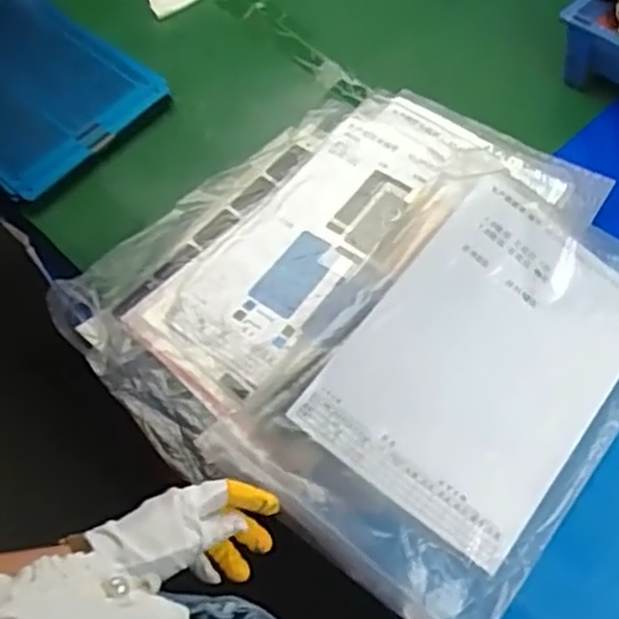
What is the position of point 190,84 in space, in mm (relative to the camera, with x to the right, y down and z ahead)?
(-133, -261, 872)

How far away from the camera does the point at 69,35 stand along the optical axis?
0.875 m

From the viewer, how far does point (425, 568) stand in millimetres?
558

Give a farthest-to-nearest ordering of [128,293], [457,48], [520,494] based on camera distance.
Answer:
1. [457,48]
2. [128,293]
3. [520,494]

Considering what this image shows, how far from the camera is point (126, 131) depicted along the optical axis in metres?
0.838

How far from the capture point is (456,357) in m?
0.639

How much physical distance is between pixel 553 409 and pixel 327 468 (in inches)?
7.82

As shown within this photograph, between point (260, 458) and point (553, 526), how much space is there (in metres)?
0.243

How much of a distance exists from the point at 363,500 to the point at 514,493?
4.84 inches

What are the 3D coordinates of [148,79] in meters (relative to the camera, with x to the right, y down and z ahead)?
(-0.172, -0.252, 0.830)

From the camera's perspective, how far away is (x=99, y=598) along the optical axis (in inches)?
12.04

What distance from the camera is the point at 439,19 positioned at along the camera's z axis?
1062 mm

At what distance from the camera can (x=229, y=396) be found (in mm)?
673

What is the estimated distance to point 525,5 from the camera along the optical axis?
101.9 cm

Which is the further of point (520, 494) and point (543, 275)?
point (543, 275)

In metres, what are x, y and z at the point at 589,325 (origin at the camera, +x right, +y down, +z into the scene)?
(0.256, 0.014, 0.641)

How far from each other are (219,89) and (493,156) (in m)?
0.333

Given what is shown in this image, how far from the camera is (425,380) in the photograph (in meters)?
0.631

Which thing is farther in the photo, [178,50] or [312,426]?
[178,50]

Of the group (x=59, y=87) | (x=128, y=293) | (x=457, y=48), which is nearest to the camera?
(x=128, y=293)

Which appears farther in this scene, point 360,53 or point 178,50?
point 360,53

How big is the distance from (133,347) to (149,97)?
1.007 ft

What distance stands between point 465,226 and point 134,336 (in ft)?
1.057
